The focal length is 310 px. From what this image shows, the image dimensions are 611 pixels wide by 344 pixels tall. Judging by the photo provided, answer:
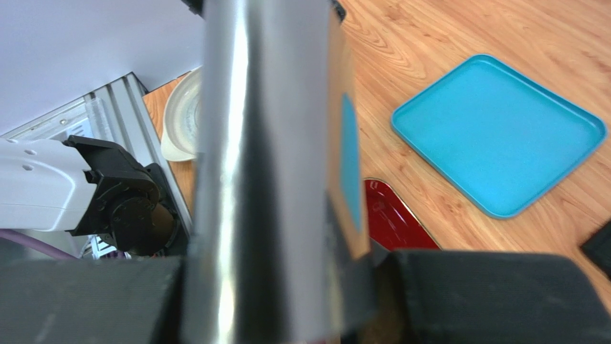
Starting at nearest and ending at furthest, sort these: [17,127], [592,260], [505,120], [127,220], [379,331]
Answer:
[379,331] → [127,220] → [592,260] → [505,120] → [17,127]

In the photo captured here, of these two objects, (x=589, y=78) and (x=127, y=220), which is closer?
(x=127, y=220)

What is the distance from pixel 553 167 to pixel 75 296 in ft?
1.47

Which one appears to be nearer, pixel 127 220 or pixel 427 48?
pixel 127 220

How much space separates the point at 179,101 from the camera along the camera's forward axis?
0.47m

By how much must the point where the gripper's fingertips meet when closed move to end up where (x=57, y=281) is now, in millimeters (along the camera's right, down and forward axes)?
(-25, -5, -117)

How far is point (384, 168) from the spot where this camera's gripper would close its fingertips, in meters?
0.26

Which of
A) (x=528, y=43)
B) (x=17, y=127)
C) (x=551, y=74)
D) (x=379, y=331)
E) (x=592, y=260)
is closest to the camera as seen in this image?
(x=379, y=331)

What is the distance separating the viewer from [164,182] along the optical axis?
1.357 ft

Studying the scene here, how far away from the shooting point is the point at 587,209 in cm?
32.9

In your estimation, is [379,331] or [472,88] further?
[472,88]

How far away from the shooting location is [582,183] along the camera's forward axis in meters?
0.34

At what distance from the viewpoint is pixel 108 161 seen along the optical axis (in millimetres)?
274

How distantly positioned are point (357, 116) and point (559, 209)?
254mm

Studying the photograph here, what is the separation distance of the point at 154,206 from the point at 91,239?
0.529 feet

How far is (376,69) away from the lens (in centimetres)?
46.2

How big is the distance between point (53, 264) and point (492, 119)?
457 mm

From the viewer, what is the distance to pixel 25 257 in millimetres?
390

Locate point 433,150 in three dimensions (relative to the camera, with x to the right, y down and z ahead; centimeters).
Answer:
(16.6, -2.5, 38.5)

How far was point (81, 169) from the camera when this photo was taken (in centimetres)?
24.7

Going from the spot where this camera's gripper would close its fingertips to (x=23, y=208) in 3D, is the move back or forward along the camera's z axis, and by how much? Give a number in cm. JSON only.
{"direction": "forward", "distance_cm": 7.0}

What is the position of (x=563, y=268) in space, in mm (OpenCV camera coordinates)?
(28, 10, 32)

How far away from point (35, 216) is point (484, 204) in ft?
1.38

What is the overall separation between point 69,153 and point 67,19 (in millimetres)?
306

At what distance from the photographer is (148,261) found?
0.110 feet

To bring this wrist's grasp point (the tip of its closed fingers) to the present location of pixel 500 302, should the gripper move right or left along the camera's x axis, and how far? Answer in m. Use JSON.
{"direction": "right", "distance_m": 0.020}

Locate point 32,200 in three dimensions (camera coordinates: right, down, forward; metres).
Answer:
(-0.195, 0.022, 0.221)
